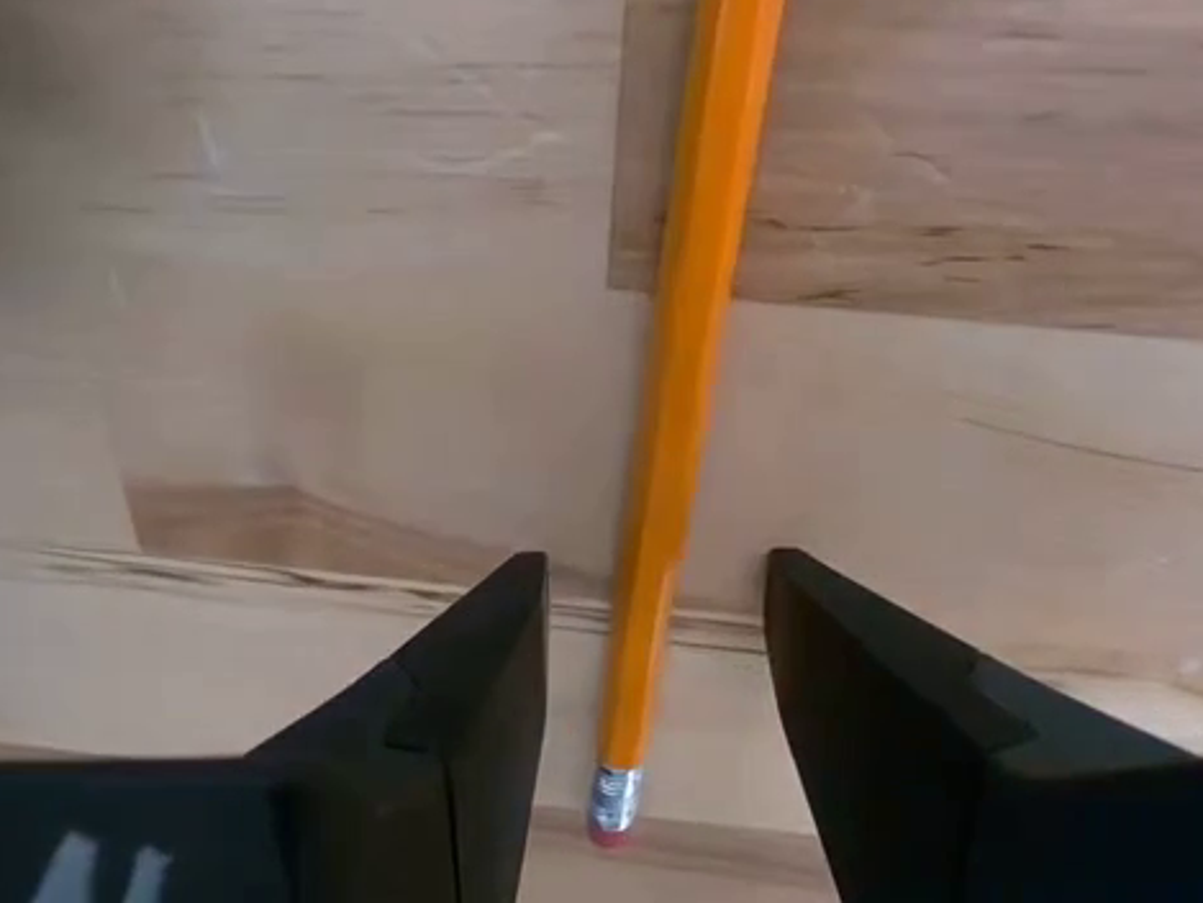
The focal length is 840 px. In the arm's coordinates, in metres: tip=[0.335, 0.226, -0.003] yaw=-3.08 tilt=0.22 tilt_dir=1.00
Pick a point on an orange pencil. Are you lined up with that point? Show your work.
Orange pencil: pixel (678, 450)
Where the gripper would land: (668, 583)
Gap right in the picture ≈ -0.001 m
Gap up in the picture ≈ 0.021 m
Picture right, in the arm's axes = (cos(yaw), sin(yaw)) = (cos(-3.08), sin(-3.08)) = (-0.998, -0.062)
Picture up, in the arm's axes = (-sin(yaw), cos(yaw)) = (0.062, -0.998)
Move = gap right × picture right + gap up × picture up = -0.001 × (-0.998, -0.062) + 0.021 × (0.062, -0.998) = (0.002, -0.021) m
New position = tip + move = (0.335, 0.226) + (0.002, -0.021) = (0.337, 0.205) m
Length of the move = √(0.002² + (-0.021)²) = 0.021 m
Lined up (within 0.02 m)? 0.021 ≥ 0.02, so no
